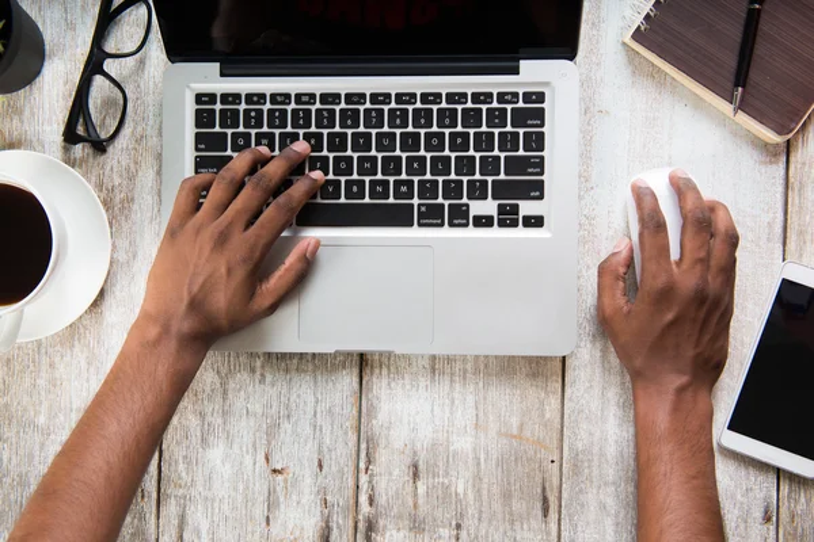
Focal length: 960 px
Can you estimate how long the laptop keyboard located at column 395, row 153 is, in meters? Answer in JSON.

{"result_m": 0.274}

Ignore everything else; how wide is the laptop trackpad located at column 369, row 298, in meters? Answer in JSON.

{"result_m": 0.104}

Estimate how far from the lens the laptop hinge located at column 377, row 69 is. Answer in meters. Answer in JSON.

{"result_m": 0.753}

